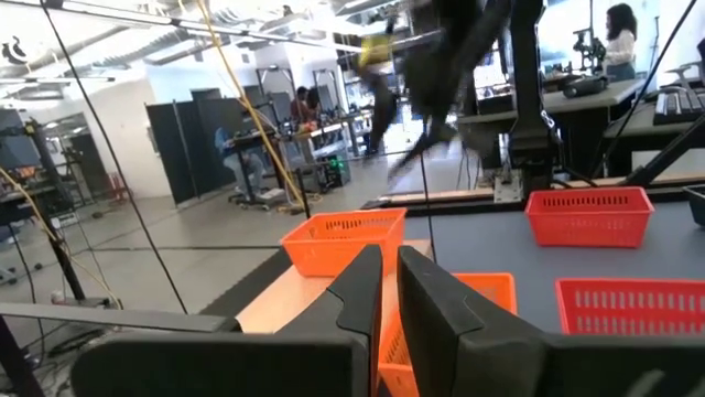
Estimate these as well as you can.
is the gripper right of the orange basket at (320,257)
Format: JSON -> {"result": true}
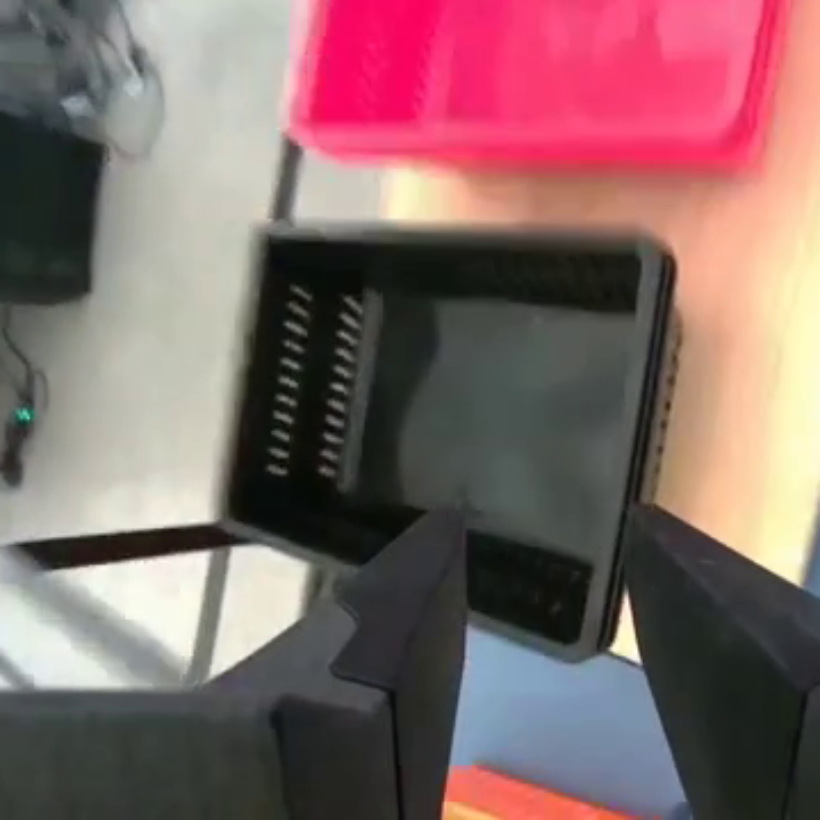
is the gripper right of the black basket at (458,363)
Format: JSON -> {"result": true}
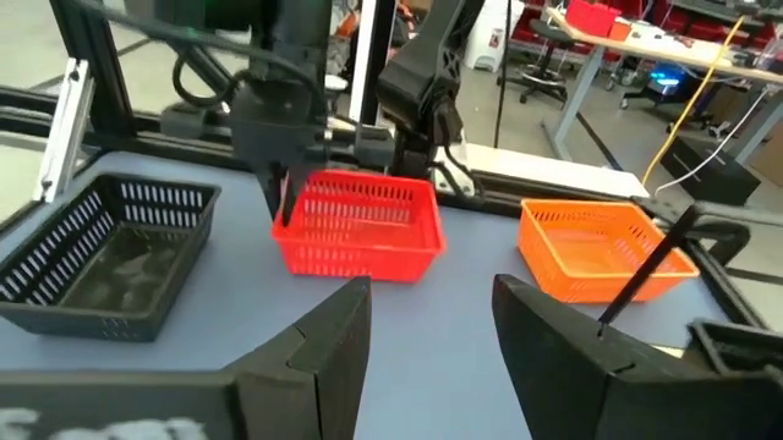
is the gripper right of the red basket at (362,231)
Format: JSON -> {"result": true}
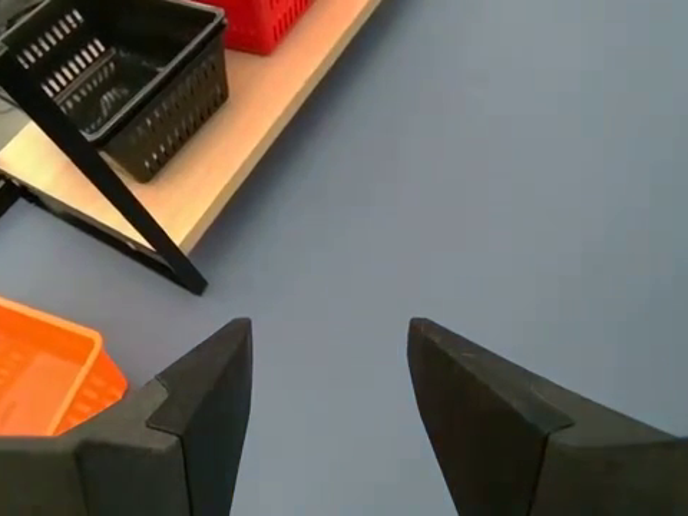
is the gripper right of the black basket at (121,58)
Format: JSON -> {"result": true}
